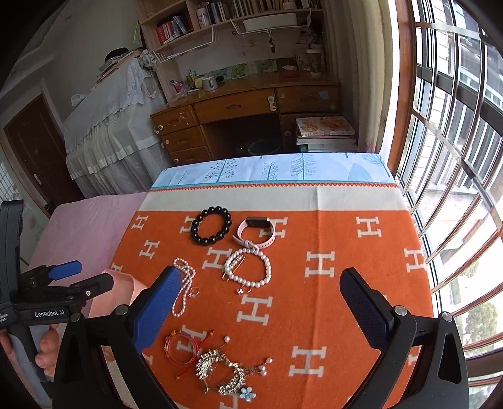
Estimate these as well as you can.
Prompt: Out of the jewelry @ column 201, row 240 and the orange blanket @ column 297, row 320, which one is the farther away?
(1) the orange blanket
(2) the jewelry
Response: 2

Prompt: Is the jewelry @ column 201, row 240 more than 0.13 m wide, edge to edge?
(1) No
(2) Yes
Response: 1

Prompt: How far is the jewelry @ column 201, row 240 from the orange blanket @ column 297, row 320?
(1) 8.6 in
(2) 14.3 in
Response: 1

